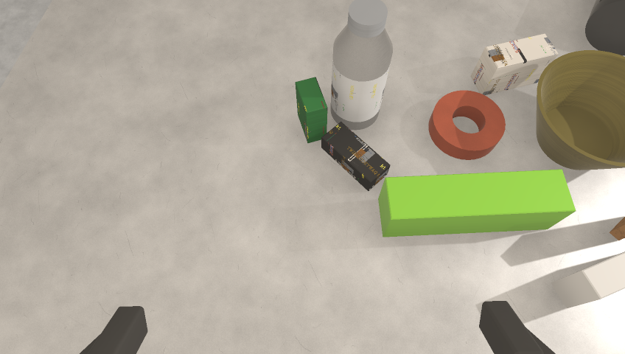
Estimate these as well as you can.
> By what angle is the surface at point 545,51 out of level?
2 degrees
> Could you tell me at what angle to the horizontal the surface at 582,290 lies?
90 degrees
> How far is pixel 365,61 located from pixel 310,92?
6cm
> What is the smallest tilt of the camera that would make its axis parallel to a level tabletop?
65 degrees
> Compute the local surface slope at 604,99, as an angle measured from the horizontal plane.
66 degrees
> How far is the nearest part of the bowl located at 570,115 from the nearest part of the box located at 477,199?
2cm
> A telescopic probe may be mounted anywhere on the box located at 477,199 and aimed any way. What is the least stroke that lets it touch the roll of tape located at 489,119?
4cm
